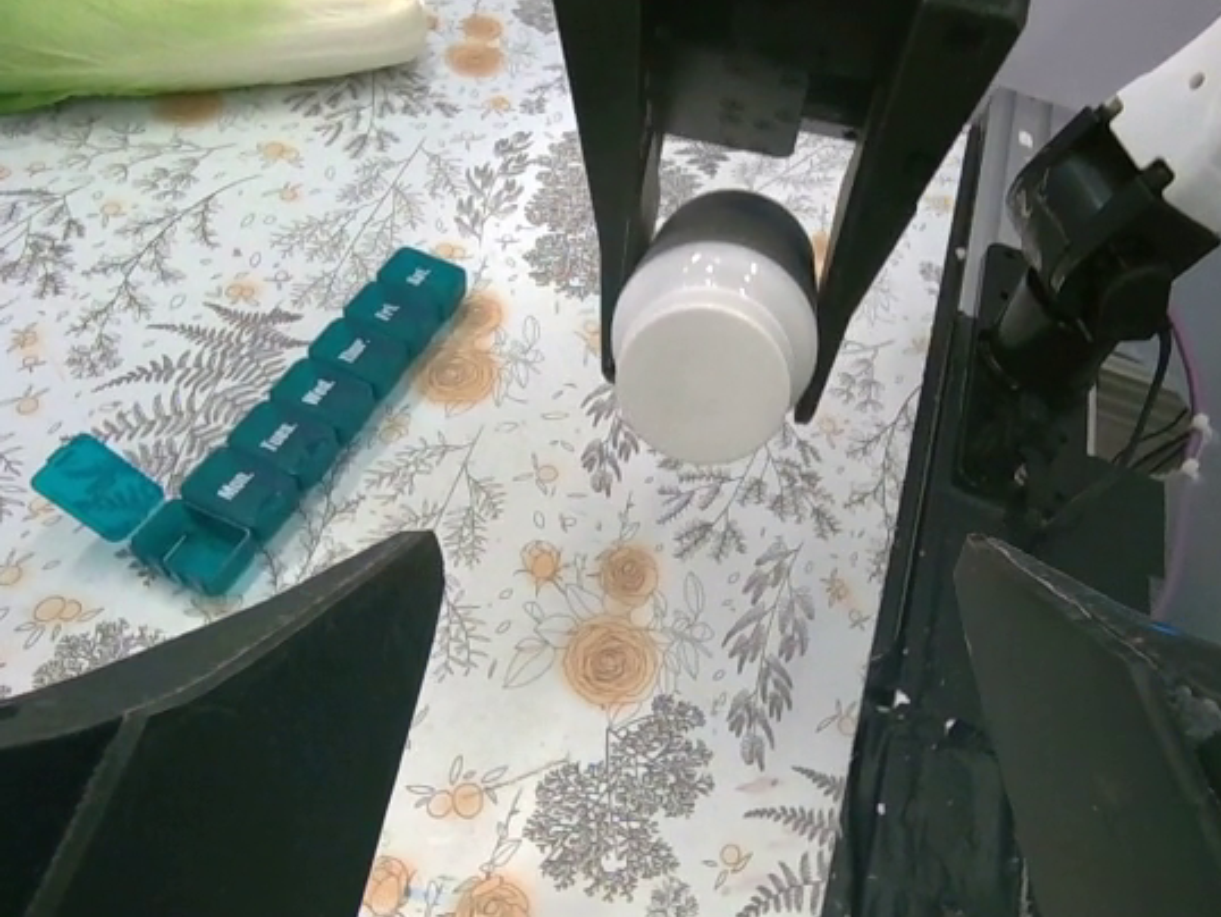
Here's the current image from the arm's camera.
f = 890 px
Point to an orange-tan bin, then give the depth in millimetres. No orange-tan bin in view, so I can't say.
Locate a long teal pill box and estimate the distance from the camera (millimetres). <307, 407>, 396 mm
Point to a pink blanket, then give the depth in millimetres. I can't tell, because I don't see any pink blanket.
